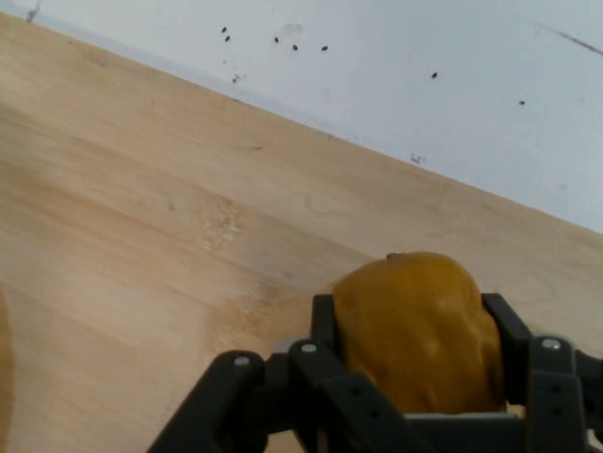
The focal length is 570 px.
(1) Need depth of the surface at 296,329 from the camera. Answer in metres.
Solution: Roughly 0.229 metres.
(2) Find the real distance, not the image one, between the surface at 582,109 and the surface at 28,396. Answer in metres.
Solution: Best guess: 0.268 metres.
(3) Tell me the distance from the viewpoint to the surface at 28,396. Answer in metres.
Solution: 0.229 metres, roughly.
(4) Checking: how far is the surface at 106,95 from the surface at 123,75, in metres?
Solution: That's roughly 0.013 metres.
(5) Now find how far the surface at 84,306 is from the surface at 296,329. Answer in metres.
Solution: Straight line: 0.089 metres.
